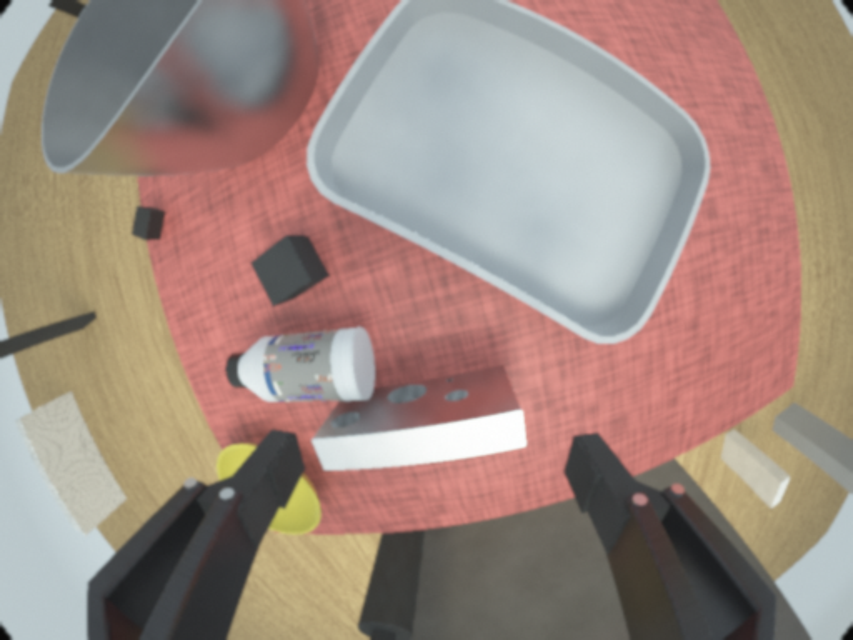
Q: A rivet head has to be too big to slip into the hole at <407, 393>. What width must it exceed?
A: 30 mm
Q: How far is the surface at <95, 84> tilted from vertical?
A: 3°
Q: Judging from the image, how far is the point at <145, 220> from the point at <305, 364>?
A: 229 mm
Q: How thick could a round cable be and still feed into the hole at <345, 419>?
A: 21 mm
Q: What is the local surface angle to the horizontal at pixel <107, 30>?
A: 88°
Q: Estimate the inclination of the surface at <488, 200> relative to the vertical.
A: 90°
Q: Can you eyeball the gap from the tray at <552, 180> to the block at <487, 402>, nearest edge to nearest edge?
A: 52 mm
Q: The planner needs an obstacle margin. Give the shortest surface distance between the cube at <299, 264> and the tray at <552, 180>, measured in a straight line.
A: 36 mm
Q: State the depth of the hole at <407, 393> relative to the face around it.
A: 12 mm
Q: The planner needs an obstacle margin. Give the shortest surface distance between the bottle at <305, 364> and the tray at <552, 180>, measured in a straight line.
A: 71 mm
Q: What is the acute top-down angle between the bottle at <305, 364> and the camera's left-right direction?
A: 7°
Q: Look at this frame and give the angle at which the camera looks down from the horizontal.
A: 76°
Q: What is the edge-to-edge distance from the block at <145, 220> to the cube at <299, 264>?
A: 150 mm
